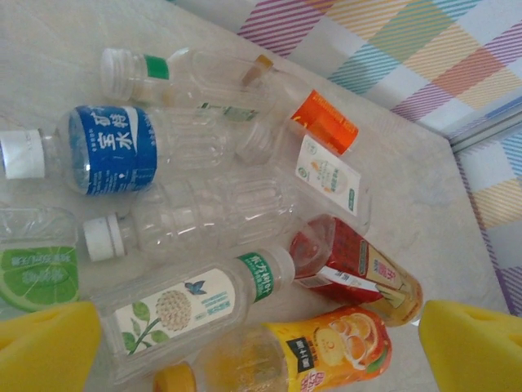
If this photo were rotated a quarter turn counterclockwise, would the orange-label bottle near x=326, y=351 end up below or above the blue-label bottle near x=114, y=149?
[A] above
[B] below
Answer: [A]
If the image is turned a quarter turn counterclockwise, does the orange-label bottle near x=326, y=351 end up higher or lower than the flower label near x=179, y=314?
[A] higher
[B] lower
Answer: [A]
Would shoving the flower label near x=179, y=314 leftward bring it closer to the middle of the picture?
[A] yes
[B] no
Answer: [B]
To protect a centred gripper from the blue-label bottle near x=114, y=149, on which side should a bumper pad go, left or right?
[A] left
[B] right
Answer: [A]
